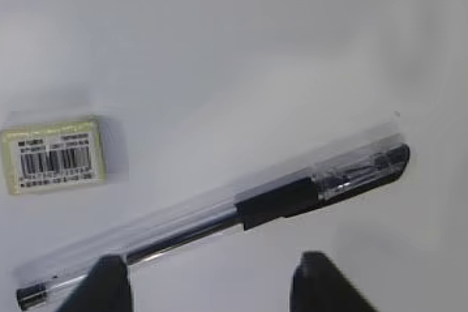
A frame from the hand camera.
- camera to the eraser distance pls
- 8.3 inches
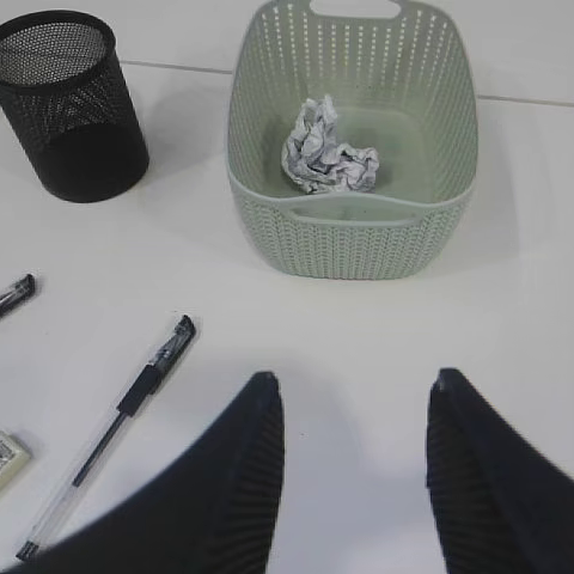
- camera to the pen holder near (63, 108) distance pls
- 14.4 inches
